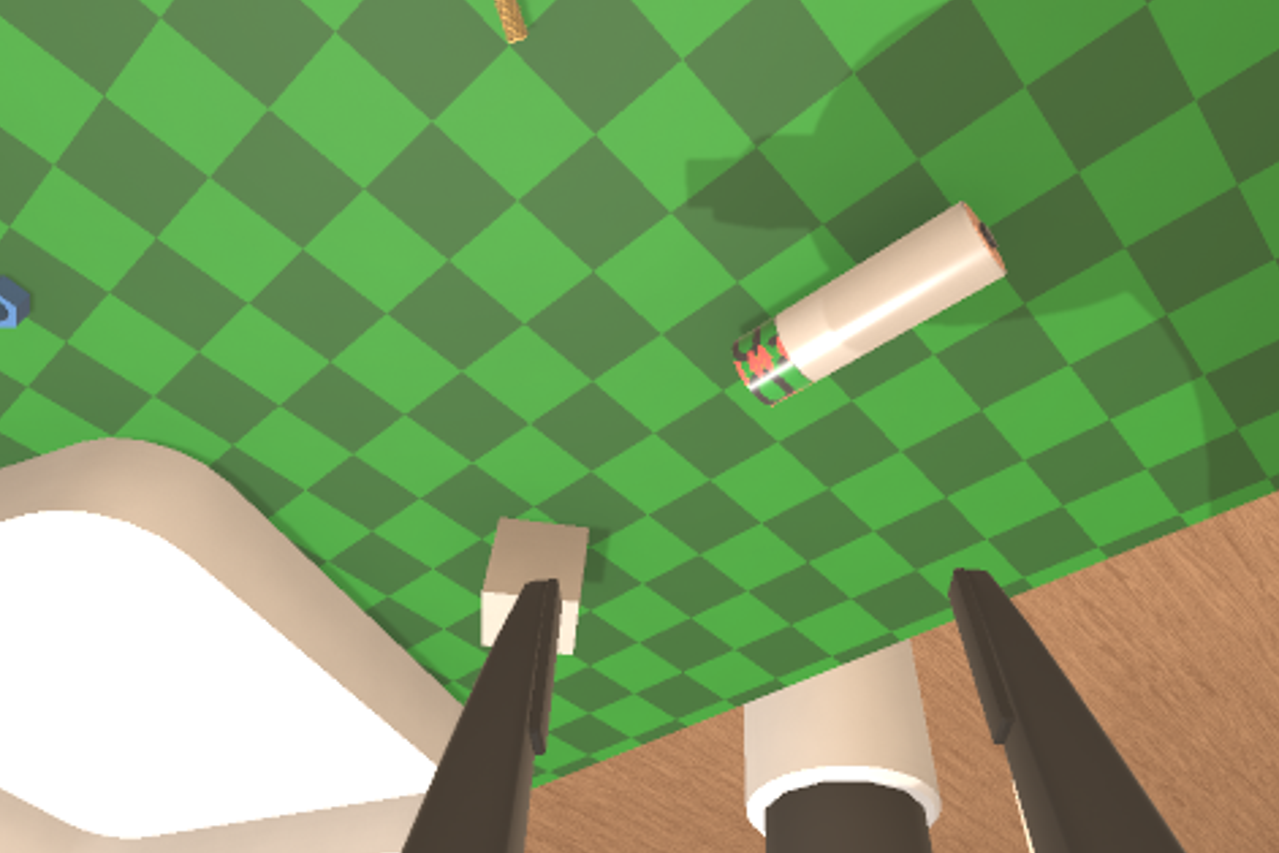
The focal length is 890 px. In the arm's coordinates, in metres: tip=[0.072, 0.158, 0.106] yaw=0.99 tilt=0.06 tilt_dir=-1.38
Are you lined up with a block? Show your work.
Block: at (533, 560)
Where the gripper would land: (739, 223)
Offset right in the image ≈ -0.068 m
Offset up in the image ≈ -0.117 m
Image right, in the arm's axes = (cos(yaw), sin(yaw)) = (cos(0.99), sin(0.99)) = (0.549, 0.836)
Image up, in the arm's axes = (-sin(yaw), cos(yaw)) = (-0.836, 0.549)
Move = offset right · image right + offset up · image up = -0.068 · (0.549, 0.836) + (-0.117) · (-0.836, 0.549) = (0.060, -0.121) m
Target = tip + move = (0.072, 0.158) + (0.060, -0.121) = (0.132, 0.037) m
Distance to move = √(0.060² + (-0.121)²) = 0.135 m
Lined up (within 0.02 m)? 0.135 ≥ 0.02, so no
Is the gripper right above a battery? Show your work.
Battery: at (870, 305)
Where the gripper would land: (739, 223)
Offset right in the image ≈ 0.032 m
Offset up in the image ≈ -0.012 m
Image right, in the arm's axes = (cos(yaw), sin(yaw)) = (cos(0.99), sin(0.99)) = (0.549, 0.836)
Image up, in the arm's axes = (-sin(yaw), cos(yaw)) = (-0.836, 0.549)
Move = offset right · image right + offset up · image up = 0.032 · (0.549, 0.836) + (-0.012) · (-0.836, 0.549) = (0.028, 0.020) m
Target = tip + move = (0.072, 0.158) + (0.028, 0.020) = (0.100, 0.178) m
Distance to move = √(0.028² + 0.020²) = 0.034 m
Lined up (within 0.02 m)? 0.034 ≥ 0.02, so no
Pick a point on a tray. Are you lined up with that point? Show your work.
Tray: at (109, 677)
Where the gripper would land: (739, 223)
Offset right in the image ≈ -0.271 m
Offset up in the image ≈ -0.220 m
Image right, in the arm's axes = (cos(yaw), sin(yaw)) = (cos(0.99), sin(0.99)) = (0.549, 0.836)
Image up, in the arm's axes = (-sin(yaw), cos(yaw)) = (-0.836, 0.549)
Move = offset right · image right + offset up · image up = -0.271 · (0.549, 0.836) + (-0.220) · (-0.836, 0.549) = (0.035, -0.347) m
Target = tip + move = (0.072, 0.158) + (0.035, -0.347) = (0.107, -0.189) m
Distance to move = √(0.035² + (-0.347)²) = 0.349 m
Lined up (within 0.02 m)? 0.349 ≥ 0.02, so no
